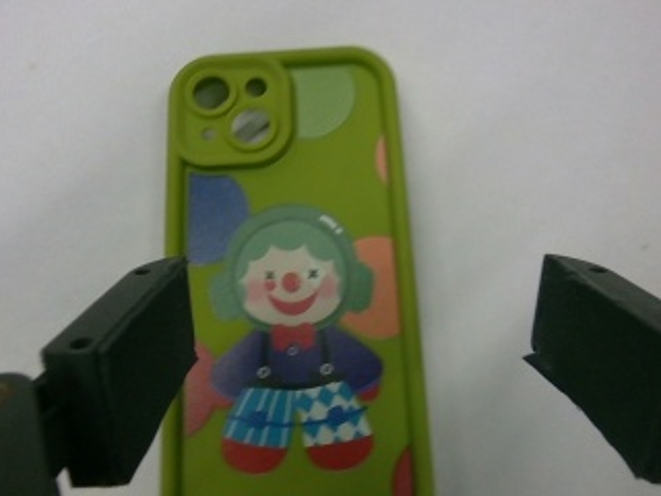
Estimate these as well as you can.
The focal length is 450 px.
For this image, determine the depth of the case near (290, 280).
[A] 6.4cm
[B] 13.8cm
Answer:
B
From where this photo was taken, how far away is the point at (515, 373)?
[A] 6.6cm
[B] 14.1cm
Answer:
B
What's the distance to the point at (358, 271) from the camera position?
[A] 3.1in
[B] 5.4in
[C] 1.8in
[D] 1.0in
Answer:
B
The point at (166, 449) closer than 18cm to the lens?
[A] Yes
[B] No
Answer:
A
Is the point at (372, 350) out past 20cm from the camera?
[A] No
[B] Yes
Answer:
A
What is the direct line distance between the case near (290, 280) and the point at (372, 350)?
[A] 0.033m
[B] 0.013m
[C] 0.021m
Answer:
A
